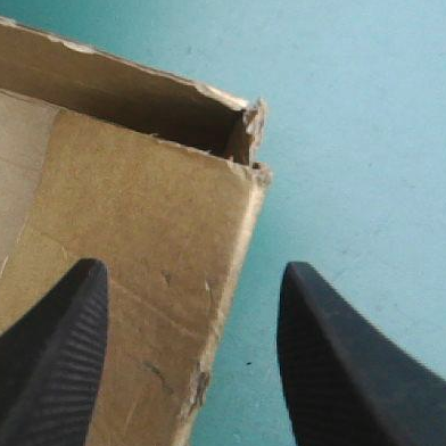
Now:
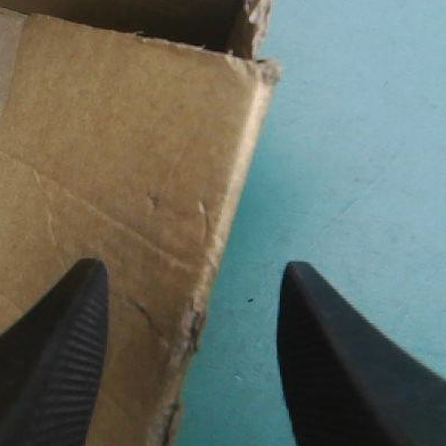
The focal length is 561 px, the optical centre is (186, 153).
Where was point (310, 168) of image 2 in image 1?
[302, 241]
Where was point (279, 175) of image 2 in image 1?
[274, 247]
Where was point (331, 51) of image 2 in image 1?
[321, 136]
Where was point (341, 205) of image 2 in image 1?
[331, 275]
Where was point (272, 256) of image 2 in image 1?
[268, 321]
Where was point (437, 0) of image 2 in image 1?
[414, 93]
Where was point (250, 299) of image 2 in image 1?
[249, 363]
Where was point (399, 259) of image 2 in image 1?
[384, 325]
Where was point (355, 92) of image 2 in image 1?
[343, 173]
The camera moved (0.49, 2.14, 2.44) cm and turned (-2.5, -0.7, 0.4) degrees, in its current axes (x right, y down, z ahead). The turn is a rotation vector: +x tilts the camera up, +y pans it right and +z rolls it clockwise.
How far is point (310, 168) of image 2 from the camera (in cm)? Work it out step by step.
In image 1: (302, 241)
Lens distortion: small
With the camera's turn undone = (302, 241) rotated by (2.5, 0.7, -0.4) degrees = (309, 215)
Parallax in y = 215 - 168 = 47 px
Pixels from centre = 215 - 153 = 62 px
Depth = (focal length · move down - pixels from centre · move ahead) / parallax = (561 · 2.14 - 62 · 2.44) / 47 = (1200.54 - 151.28) / 47 = 1049.26 / 47 = 22.3 cm
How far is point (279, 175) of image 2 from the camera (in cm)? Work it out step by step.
In image 1: (274, 247)
Lens distortion: small
With the camera's turn undone = (274, 247) rotated by (2.5, 0.7, -0.4) degrees = (281, 222)
Parallax in y = 222 - 175 = 47 px
Pixels from centre = 222 - 153 = 69 px
Depth = (focal length · move down - pixels from centre · move ahead) / parallax = (561 · 2.14 - 69 · 2.44) / 47 = (1200.54 - 168.36) / 47 = 1032.18 / 47 = 22.0 cm
